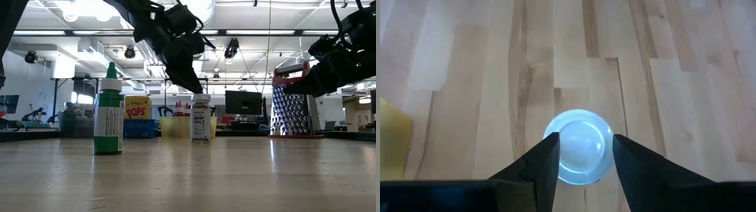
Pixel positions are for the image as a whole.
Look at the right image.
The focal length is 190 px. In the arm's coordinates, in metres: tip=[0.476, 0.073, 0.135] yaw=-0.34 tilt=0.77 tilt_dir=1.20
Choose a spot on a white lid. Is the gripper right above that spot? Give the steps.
White lid: pixel (580, 149)
Spot straight below the gripper: (585, 143)
Error right in the picture ≈ -0.004 m
Error up in the picture ≈ -0.004 m
Picture right, in the arm's axes = (cos(yaw), sin(yaw)) = (cos(-0.34), sin(-0.34)) = (0.943, -0.333)
Picture up, in the arm's axes = (-sin(yaw), cos(yaw)) = (0.333, 0.943)
Move = error right × picture right + error up × picture up = -0.004 × (0.943, -0.333) + (-0.004) × (0.333, 0.943) = (-0.005, -0.002) m
New position = tip + move = (0.476, 0.073) + (-0.005, -0.002) = (0.471, 0.071) m
Length of the move = √((-0.005)² + (-0.002)²) = 0.005 m
Lined up (within 0.02 m)? 0.005 < 0.02, so yes
